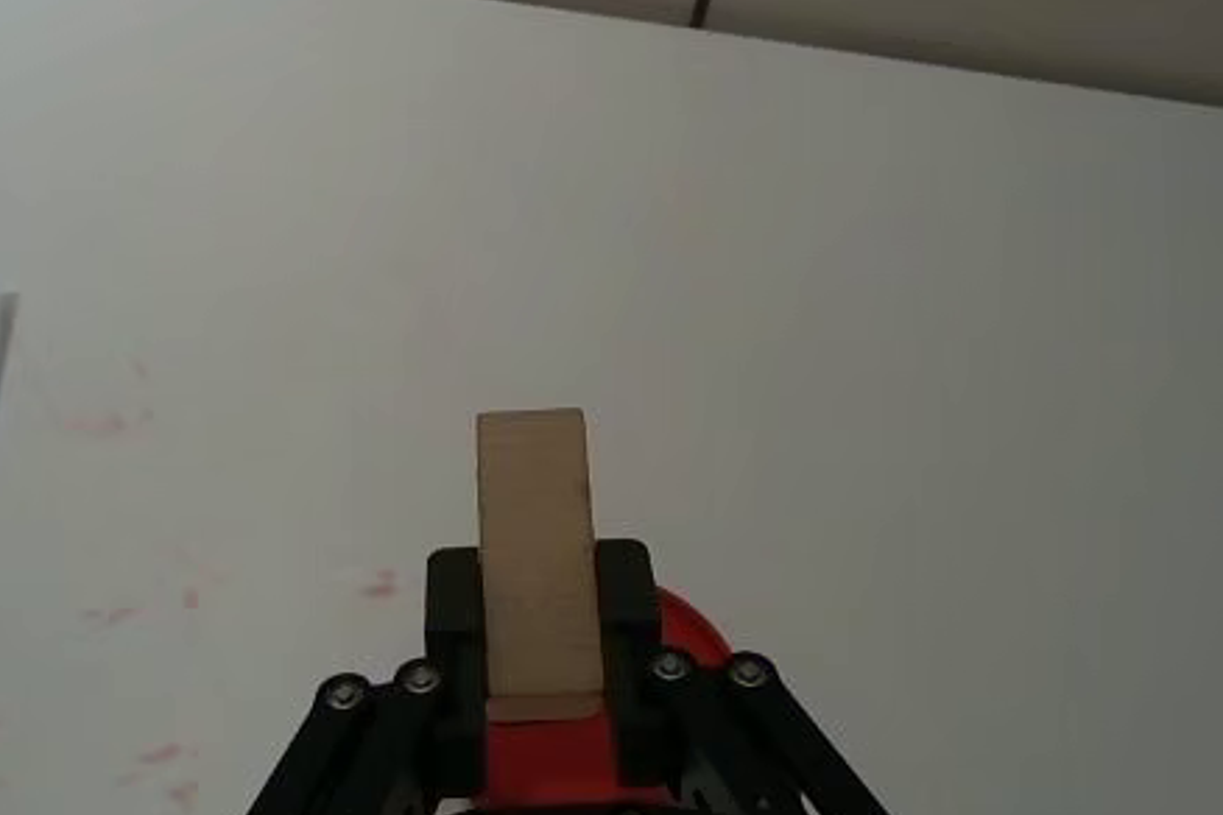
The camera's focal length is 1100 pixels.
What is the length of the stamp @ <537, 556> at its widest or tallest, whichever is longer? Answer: approx. 4.7cm
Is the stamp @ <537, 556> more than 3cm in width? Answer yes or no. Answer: no
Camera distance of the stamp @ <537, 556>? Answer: approx. 16.5cm
